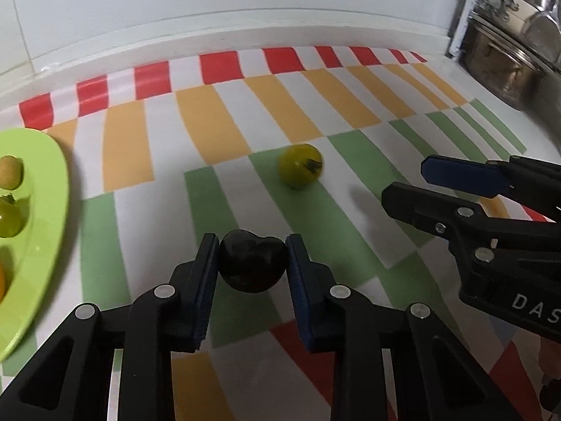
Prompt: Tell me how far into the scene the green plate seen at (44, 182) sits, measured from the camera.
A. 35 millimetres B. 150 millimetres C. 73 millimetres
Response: B.

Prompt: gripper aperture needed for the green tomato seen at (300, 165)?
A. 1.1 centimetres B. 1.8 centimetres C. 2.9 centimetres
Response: C.

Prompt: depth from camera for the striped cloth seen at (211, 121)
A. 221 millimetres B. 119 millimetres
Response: A.

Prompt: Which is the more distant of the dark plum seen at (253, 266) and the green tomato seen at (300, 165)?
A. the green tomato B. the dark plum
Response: A.

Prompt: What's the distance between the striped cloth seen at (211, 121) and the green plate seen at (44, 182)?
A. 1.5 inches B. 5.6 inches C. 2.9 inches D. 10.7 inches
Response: B.

